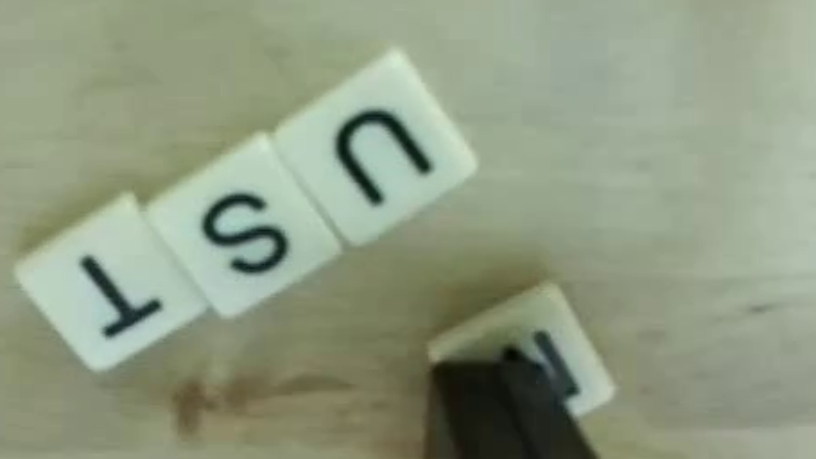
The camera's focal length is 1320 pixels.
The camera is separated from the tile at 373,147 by 16 centimetres.
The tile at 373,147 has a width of 2 centimetres.
